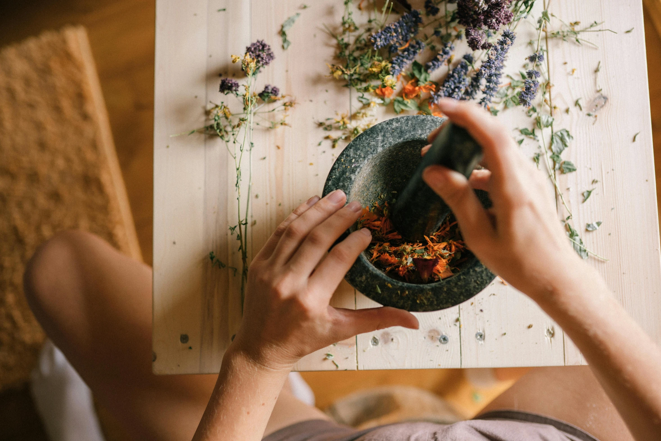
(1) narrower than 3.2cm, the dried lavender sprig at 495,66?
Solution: yes
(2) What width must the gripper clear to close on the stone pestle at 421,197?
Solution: roughly 3.9cm
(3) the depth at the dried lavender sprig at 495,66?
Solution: roughly 46.8cm
